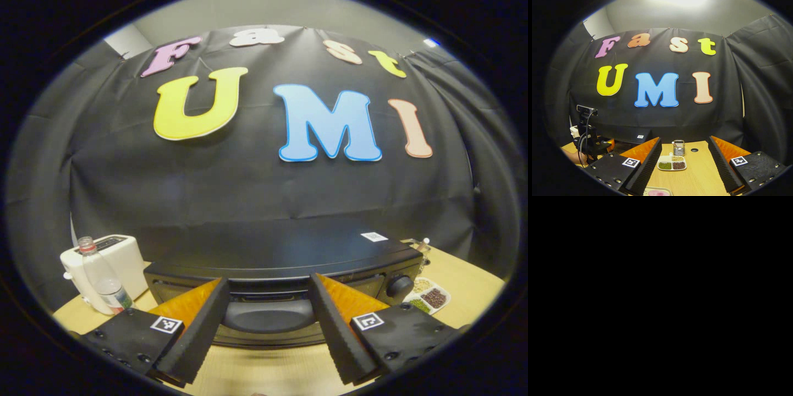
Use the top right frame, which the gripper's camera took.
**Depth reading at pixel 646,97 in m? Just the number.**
0.701

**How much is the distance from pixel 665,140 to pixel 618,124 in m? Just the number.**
0.419

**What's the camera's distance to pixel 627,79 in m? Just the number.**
0.718

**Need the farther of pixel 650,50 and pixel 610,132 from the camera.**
pixel 650,50

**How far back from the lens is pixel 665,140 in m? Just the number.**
0.669

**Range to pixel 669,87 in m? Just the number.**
0.692

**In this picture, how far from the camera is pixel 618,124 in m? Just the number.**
0.704

